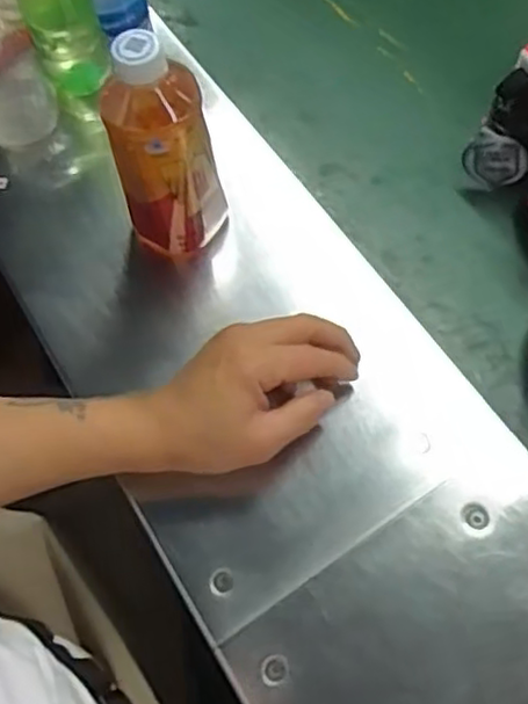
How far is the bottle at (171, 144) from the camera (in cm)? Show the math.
Edges: (129, 29), (196, 255)
Real size ≈ 16.6 cm
Size in the image = √((196 - 129)² + (255 - 29)²) = 236 px
Focal length ≈ 770 px
Depth = focal length × real size / size in the image = 770 × 16.6 / 236 = 54.2 cm
